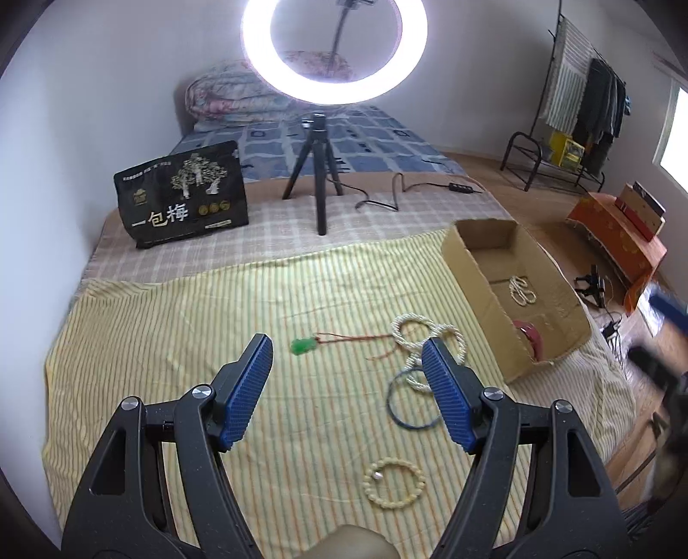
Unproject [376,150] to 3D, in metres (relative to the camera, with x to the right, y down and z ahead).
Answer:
(0.104, -0.395, 0.796)

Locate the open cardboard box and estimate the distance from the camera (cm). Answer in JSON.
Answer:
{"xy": [477, 275], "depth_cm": 32.4}

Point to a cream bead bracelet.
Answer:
(394, 483)

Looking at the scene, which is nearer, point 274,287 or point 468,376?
point 468,376

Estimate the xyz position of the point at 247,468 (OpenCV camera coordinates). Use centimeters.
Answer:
(-9.5, 19.3, 19.4)

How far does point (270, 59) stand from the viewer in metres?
0.267

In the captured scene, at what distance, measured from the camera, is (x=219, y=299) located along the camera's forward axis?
1.073 feet

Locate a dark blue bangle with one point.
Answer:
[388,400]

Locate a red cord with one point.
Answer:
(351, 338)

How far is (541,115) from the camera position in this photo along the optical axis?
1.266 meters

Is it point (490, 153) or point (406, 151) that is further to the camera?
point (490, 153)

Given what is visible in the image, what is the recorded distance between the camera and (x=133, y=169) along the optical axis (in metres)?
0.305

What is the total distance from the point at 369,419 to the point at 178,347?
0.782 ft

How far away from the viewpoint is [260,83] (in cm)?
83.2

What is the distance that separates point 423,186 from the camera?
0.600m

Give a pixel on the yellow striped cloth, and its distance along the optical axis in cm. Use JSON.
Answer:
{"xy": [172, 343], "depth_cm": 27.1}

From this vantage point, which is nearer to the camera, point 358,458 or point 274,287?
point 358,458

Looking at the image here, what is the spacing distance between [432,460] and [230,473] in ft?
0.671

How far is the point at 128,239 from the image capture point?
390mm

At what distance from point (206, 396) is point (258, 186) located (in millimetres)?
540

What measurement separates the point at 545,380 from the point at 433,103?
181.6 cm

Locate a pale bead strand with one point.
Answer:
[523,291]

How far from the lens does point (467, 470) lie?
0.201 meters
